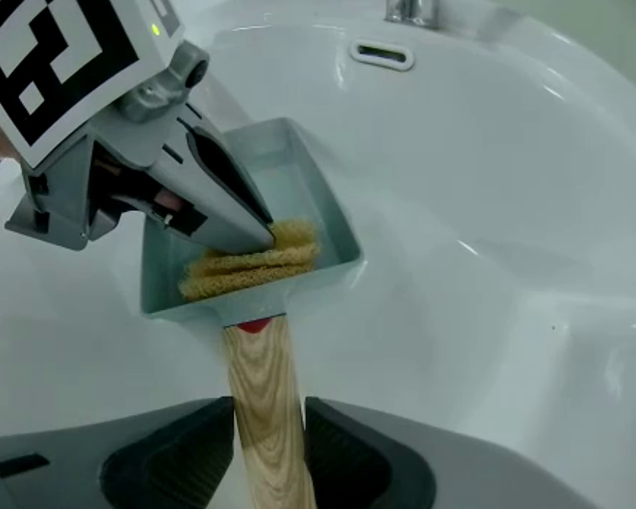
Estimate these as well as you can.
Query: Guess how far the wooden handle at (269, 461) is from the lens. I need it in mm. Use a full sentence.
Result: Relative to the camera, the wooden handle at (269, 461) sits at a depth of 82 mm.
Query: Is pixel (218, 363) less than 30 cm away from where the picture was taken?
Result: yes
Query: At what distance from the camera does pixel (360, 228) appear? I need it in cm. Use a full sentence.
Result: The camera sees pixel (360, 228) at a depth of 20.1 cm.
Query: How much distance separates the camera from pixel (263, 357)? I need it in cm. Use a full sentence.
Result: Relative to the camera, pixel (263, 357) sits at a depth of 9.8 cm.
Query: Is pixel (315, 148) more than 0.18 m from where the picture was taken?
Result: yes
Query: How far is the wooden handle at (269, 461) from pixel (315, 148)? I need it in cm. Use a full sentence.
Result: The distance from the wooden handle at (269, 461) to pixel (315, 148) is 27.3 cm.
